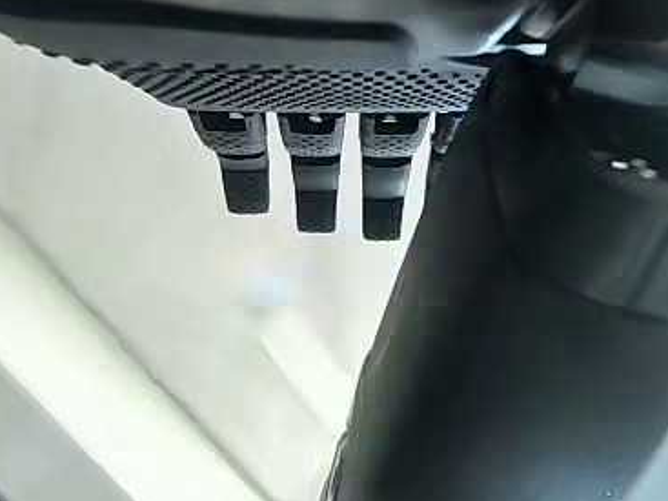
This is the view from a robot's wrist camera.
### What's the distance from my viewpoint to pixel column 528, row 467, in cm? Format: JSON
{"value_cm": 7.3}

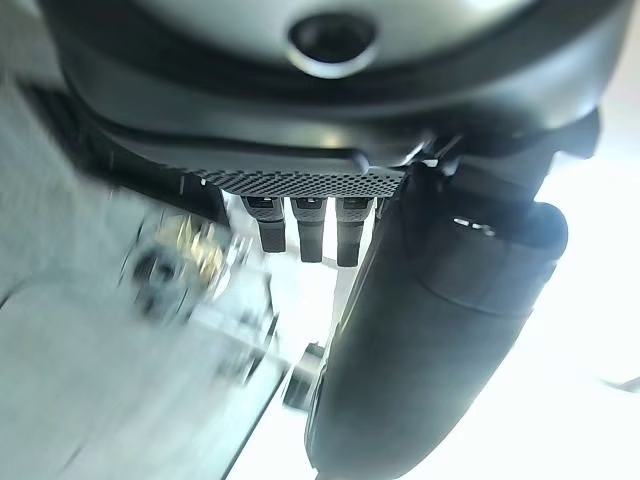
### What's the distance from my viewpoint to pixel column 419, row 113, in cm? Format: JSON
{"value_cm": 5.2}

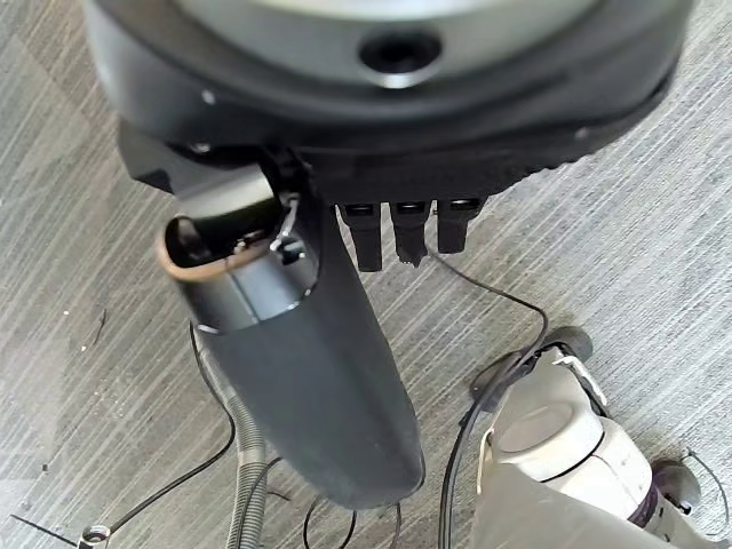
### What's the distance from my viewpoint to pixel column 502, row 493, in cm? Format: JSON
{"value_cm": 23.2}

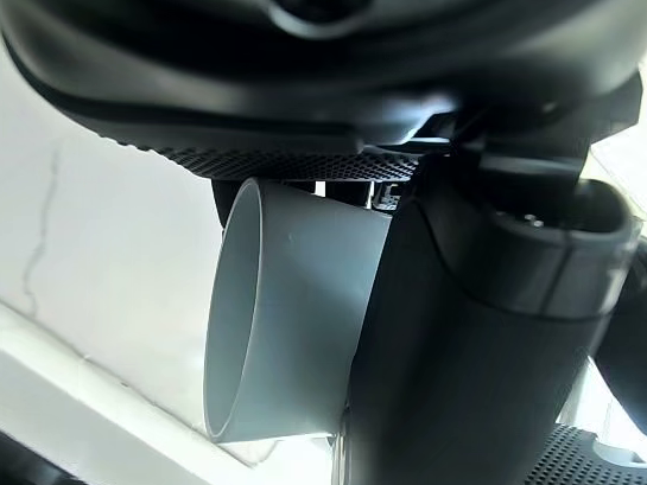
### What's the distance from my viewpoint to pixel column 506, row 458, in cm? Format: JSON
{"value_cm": 6.5}

